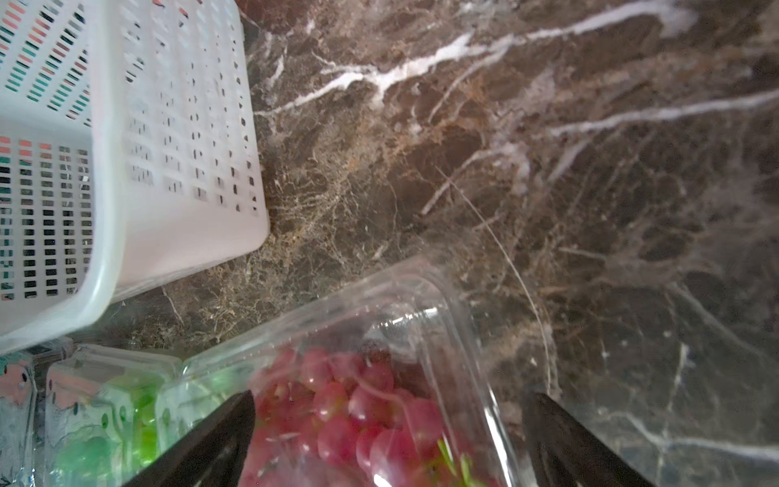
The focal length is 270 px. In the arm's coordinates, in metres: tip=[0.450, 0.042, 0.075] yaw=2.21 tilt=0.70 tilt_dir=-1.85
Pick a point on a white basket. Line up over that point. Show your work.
White basket: pixel (128, 143)
Spot straight below the gripper: (437, 358)
Offset right in the picture: about -0.093 m
Offset up in the picture: about 0.090 m
Picture right, in the arm's axes = (cos(yaw), sin(yaw)) = (cos(2.21), sin(2.21)) = (-0.597, 0.803)
Picture up, in the arm's axes = (-sin(yaw), cos(yaw)) = (-0.803, -0.597)
Move = offset right * picture right + offset up * picture up = -0.093 * (-0.597, 0.803) + 0.090 * (-0.803, -0.597) = (-0.017, -0.128) m
Goal = tip + move = (0.450, 0.042) + (-0.017, -0.128) = (0.433, -0.086) m
Length of the move = sqrt((-0.017)^2 + (-0.128)^2) = 0.129 m
Lined up before the move (within 0.02 m)? 0.129 >= 0.02, so no
